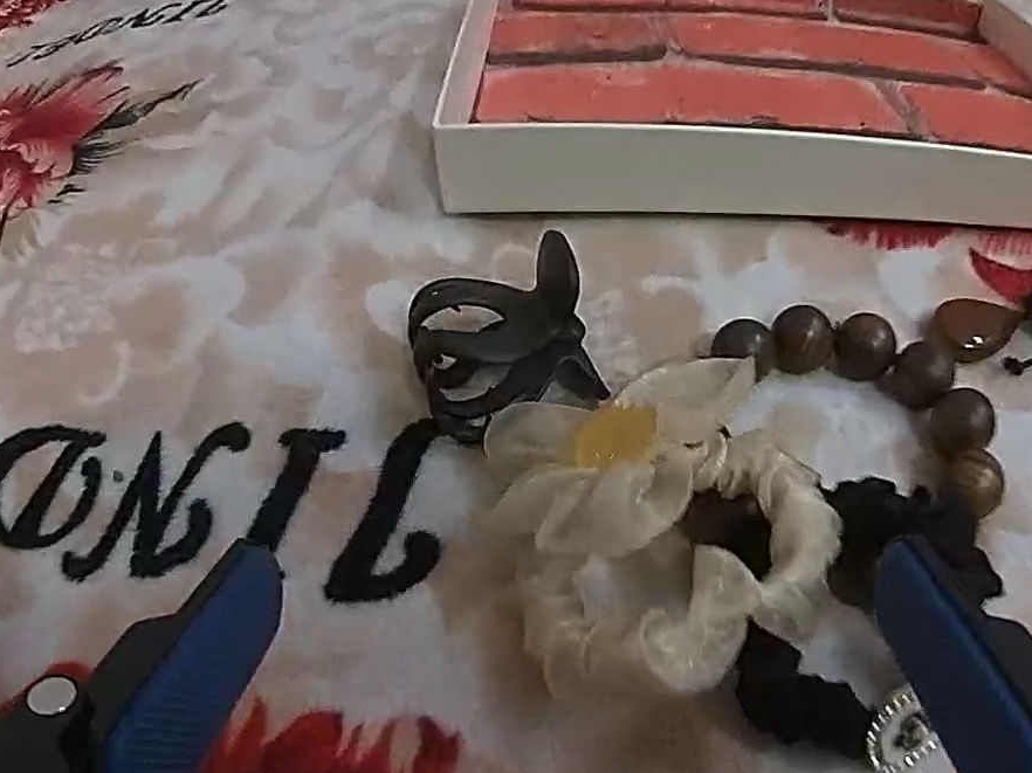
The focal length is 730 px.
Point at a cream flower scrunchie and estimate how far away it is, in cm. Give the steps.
Pixel: (604, 482)
Opposite edges: (517, 571), (821, 493)
Span in pixels = √((821 − 517)² + (571 − 493)²) = 314 px
Physical span ≈ 6.3 cm
Distance from the camera = focal length × physical span ÷ span in pixels = 730 × 6.3 ÷ 314 = 14.6 cm
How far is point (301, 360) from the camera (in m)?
0.21
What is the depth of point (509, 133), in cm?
22.2
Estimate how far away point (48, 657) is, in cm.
13.6
